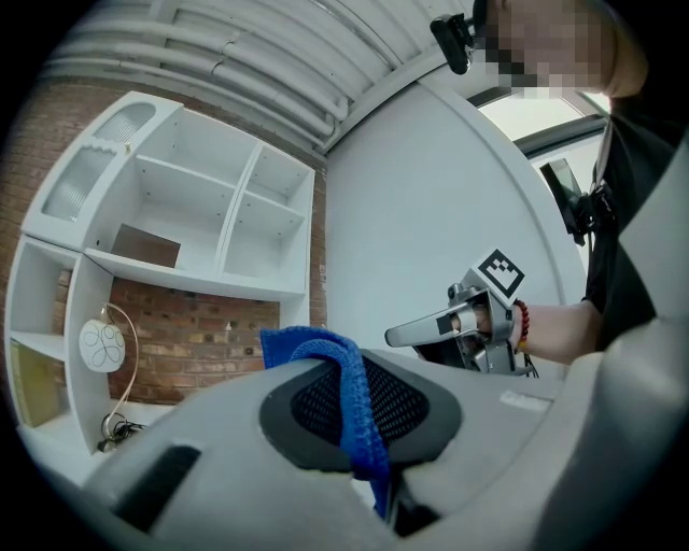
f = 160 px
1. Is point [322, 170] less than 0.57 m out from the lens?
no
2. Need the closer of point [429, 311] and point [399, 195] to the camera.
point [429, 311]
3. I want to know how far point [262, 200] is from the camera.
roughly 0.531 m
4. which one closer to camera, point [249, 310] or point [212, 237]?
point [212, 237]
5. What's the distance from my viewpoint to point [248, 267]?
roughly 0.657 m
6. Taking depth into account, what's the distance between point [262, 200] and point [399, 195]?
roughly 0.650 m
